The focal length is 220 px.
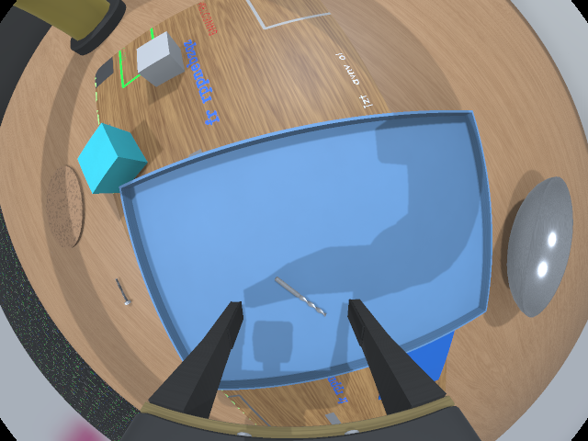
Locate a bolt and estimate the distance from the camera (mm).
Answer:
(127, 301), 159 mm

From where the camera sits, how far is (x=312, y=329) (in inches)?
6.54

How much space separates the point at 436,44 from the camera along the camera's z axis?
0.140 metres

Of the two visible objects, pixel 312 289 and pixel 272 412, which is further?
pixel 272 412

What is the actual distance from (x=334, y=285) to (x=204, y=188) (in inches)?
4.78

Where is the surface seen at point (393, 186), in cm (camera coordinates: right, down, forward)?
(7.5, -2.6, 15.3)

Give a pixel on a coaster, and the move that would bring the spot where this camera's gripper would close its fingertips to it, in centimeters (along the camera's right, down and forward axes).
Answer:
(65, 207), offset (-25.1, -7.9, -0.1)

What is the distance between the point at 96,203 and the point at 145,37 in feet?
0.582

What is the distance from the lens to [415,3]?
132mm

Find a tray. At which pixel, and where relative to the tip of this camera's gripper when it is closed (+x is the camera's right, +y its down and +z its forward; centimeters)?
(322, 237), offset (1.9, -5.2, 0.8)

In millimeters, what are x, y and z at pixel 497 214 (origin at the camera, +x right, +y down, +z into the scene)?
(215, -6, 162)

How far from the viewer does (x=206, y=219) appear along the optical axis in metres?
0.154

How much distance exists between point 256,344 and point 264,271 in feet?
0.228

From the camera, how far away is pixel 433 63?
143mm

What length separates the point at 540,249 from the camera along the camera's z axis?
0.160 m

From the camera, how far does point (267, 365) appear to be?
0.170 m

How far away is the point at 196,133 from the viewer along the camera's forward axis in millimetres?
149

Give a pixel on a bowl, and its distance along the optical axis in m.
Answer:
[524,243], 0.120 m

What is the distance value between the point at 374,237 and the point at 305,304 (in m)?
0.074

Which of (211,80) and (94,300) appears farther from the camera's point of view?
(94,300)

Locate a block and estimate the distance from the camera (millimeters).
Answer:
(110, 159), 112 millimeters
